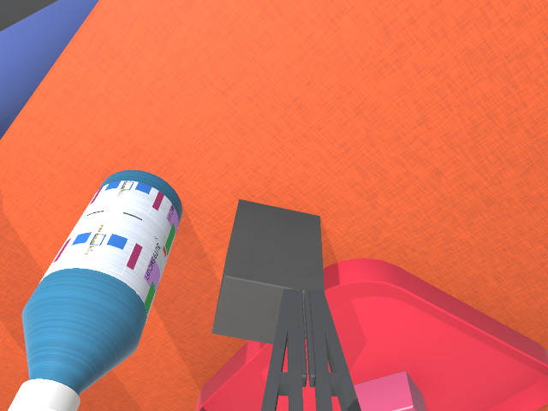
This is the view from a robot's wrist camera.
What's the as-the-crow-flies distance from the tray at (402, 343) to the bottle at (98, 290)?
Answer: 31.2 centimeters
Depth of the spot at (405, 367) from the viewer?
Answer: 47.1 centimeters
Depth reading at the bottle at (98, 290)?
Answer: 24.9 centimeters
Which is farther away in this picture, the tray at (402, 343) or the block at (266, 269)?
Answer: the tray
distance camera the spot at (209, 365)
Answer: 48.9 centimeters
